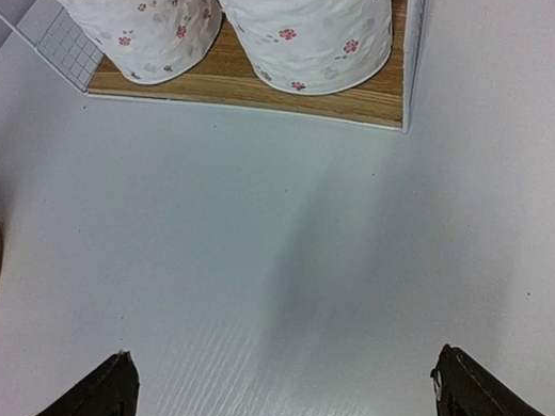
1. Roughly how far is point (92, 251) from the bottom board @ (272, 95) in the actual scene?
I get 18.3 centimetres.
2. Depth comparison between the dotted rolls @ (304, 10) and the bottom board @ (272, 95): which is farther?
It's the bottom board.
3. What's the distance from my viewpoint to point (341, 85)?
22.6 centimetres from the camera.
4. What distance separates point (82, 91) from the camera?
Approximately 32.1 centimetres.
5. Looking at this photo, what's the depth of point (329, 33)?
The camera is 17.9 centimetres from point (329, 33).
6. Which is farther from the spot the photo was taken from, point (92, 251) or point (180, 318)?
Point (92, 251) is further away.
7. Looking at this photo, what's the depth of point (190, 339)?
Somewhere near 22.2 centimetres.
8. What distance is point (528, 164) from the camera at?
I'd estimate 19.6 centimetres.
